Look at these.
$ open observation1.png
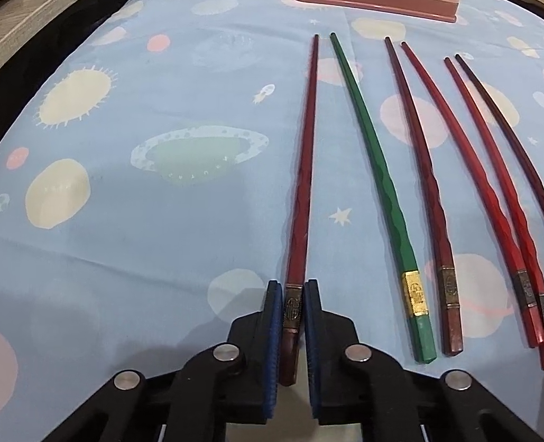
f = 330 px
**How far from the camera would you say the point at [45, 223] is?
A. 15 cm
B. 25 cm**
A

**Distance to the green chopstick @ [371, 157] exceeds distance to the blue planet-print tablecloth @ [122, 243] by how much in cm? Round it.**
2 cm

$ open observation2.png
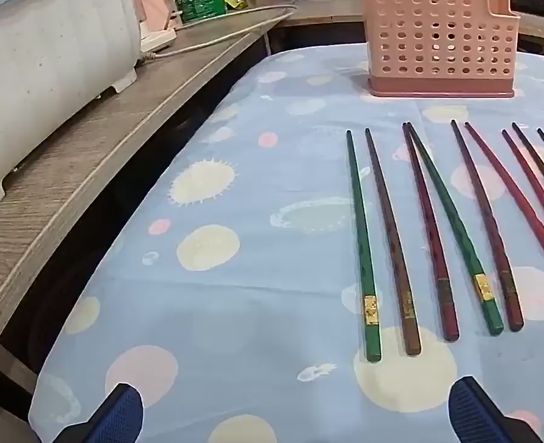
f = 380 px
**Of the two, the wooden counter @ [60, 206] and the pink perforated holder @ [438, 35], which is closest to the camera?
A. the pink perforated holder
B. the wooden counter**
B

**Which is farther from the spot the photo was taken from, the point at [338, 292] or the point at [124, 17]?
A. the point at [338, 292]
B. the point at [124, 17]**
B

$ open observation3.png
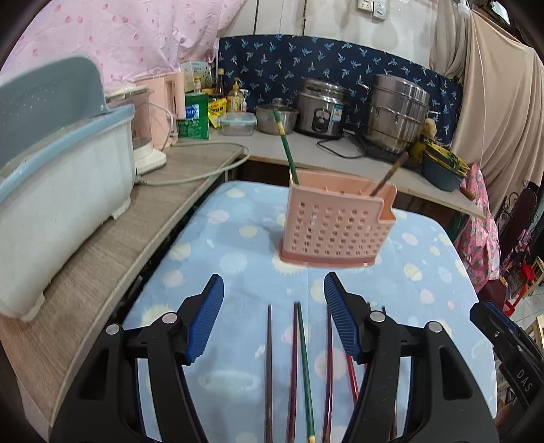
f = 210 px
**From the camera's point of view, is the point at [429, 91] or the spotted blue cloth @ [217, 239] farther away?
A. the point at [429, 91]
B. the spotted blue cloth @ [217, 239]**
A

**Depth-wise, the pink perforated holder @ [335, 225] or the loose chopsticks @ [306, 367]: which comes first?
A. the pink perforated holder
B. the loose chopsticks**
B

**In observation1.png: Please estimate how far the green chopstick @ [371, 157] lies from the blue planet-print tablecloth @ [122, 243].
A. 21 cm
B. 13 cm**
B

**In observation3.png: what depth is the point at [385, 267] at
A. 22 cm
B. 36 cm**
B

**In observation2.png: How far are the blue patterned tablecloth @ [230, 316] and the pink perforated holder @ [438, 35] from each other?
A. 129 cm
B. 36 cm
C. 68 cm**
B

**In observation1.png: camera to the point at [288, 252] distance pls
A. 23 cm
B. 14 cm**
B

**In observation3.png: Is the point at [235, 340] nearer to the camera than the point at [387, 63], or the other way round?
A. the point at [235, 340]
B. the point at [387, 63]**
A

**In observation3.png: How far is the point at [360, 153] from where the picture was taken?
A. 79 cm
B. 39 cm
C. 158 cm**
A

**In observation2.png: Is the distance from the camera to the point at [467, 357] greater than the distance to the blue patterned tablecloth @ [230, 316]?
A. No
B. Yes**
A

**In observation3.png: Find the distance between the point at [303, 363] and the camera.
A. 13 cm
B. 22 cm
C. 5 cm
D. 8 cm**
B

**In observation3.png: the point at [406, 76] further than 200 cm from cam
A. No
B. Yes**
A

